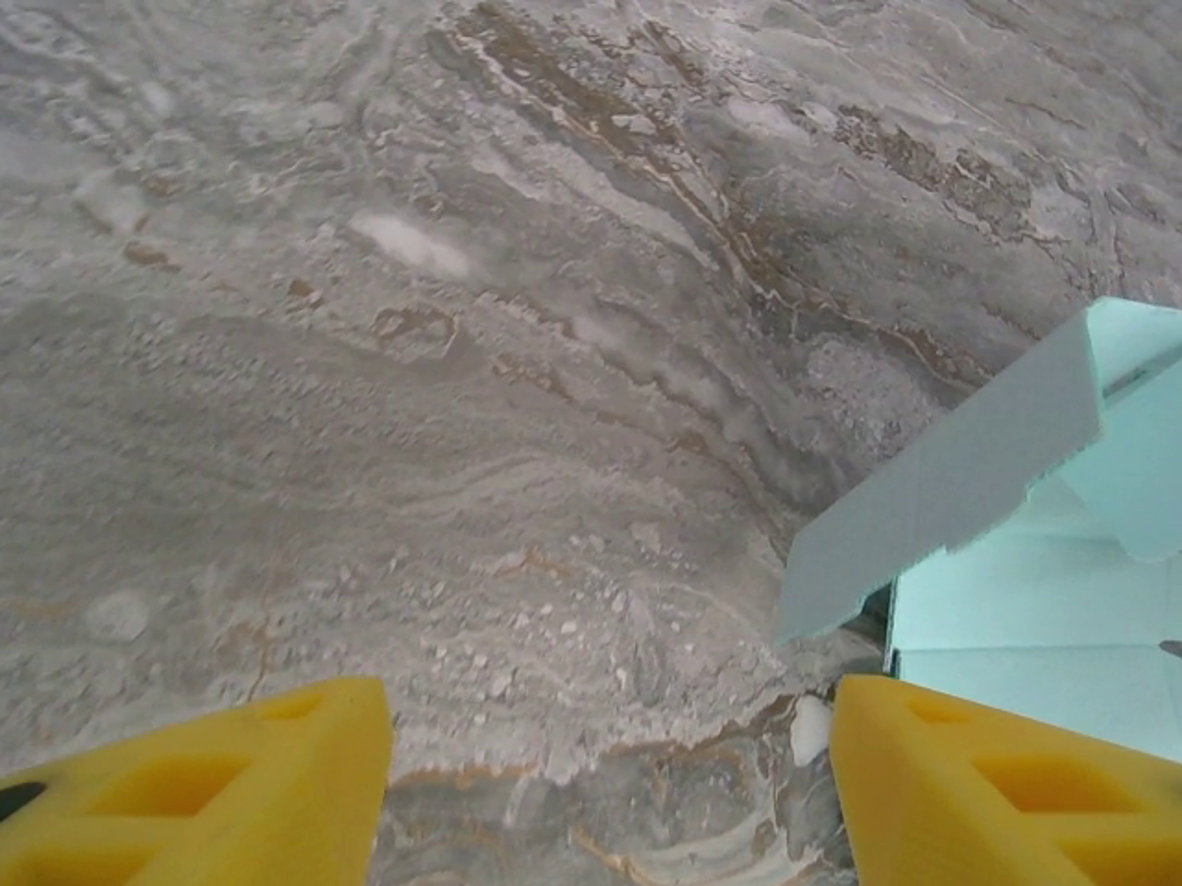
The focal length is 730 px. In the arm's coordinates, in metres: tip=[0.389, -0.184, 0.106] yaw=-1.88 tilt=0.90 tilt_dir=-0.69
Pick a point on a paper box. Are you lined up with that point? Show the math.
Paper box: at (1073, 582)
Spot straight below the gripper: (448, 718)
Gap right in the picture ≈ 0.205 m
Gap up in the picture ≈ 0.043 m
Picture right, in the arm's axes = (cos(yaw), sin(yaw)) = (cos(-1.88), sin(-1.88)) = (-0.304, -0.953)
Picture up, in the arm's axes = (-sin(yaw), cos(yaw)) = (0.953, -0.304)
Move = gap right × picture right + gap up × picture up = 0.205 × (-0.304, -0.953) + 0.043 × (0.953, -0.304) = (-0.021, -0.208) m
Target = tip + move = (0.389, -0.184) + (-0.021, -0.208) = (0.368, -0.392) m
Distance to move = √((-0.021)² + (-0.208)²) = 0.209 m
Lined up (within 0.02 m)? 0.209 ≥ 0.02, so no
